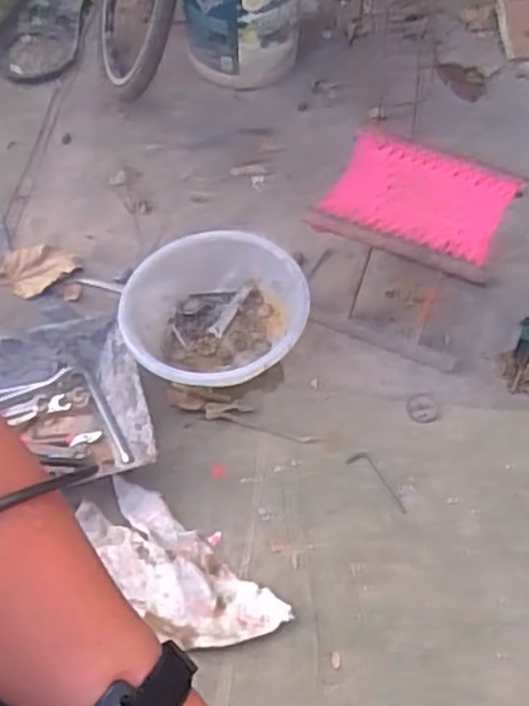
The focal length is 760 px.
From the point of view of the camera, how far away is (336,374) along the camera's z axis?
1434mm

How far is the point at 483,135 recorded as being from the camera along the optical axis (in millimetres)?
1657

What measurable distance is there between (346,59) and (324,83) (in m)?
0.084

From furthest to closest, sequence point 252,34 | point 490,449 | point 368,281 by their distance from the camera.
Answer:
point 252,34, point 368,281, point 490,449

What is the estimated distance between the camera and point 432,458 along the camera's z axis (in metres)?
1.334

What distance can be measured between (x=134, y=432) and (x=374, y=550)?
0.463 m

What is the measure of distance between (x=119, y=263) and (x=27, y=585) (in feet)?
4.356

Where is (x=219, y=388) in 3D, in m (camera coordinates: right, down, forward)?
(-0.081, 0.071, 1.408)

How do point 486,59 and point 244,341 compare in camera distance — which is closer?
point 244,341

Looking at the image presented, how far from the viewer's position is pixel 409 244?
123.4 centimetres

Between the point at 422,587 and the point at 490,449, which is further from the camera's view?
the point at 490,449

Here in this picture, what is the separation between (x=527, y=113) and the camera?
1.672 metres

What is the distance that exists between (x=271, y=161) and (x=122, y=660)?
147.5 centimetres

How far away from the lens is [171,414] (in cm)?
140.0

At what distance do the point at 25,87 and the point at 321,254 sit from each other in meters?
0.843

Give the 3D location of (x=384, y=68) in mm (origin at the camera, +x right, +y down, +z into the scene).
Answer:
(267, -616, 1704)

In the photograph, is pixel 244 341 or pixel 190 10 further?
pixel 190 10

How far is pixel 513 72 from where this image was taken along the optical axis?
172.0 centimetres

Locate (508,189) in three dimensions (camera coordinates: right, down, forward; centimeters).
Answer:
(40.5, -26.6, 125.9)

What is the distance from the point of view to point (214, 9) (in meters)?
1.632

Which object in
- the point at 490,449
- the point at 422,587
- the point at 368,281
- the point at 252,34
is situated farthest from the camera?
the point at 252,34

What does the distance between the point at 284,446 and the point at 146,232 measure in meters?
0.565

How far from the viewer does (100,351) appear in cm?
142.5
